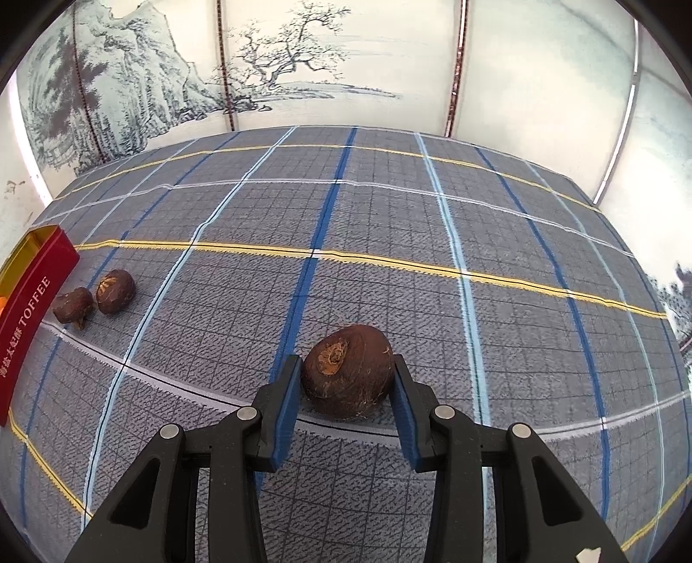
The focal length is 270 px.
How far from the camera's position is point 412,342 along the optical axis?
13.7cm

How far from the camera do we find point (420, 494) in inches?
3.45

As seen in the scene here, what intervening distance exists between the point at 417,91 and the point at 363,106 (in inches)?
4.59

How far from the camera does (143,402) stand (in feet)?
0.354

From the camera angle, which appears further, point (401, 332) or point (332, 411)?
point (401, 332)

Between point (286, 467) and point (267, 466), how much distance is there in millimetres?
43

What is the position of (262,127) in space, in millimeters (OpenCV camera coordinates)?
(-186, -378, 499)

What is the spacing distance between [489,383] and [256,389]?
0.120 meters

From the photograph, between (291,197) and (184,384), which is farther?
(291,197)

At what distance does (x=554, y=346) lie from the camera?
13.1 cm

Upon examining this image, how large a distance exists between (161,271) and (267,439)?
0.553 ft

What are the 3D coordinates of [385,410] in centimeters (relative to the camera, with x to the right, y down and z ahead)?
(1.9, 5.4, 11.4)

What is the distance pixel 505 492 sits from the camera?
0.163 feet

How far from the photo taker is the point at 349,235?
0.193 metres

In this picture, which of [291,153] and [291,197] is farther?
[291,153]

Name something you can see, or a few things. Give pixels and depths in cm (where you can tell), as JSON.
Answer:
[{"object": "dark brown water chestnut", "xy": [348, 372]}, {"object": "blue plaid tablecloth", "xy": [389, 216], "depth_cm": 20.9}]

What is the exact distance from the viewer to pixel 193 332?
0.139 m

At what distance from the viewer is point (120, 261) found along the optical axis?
0.587ft
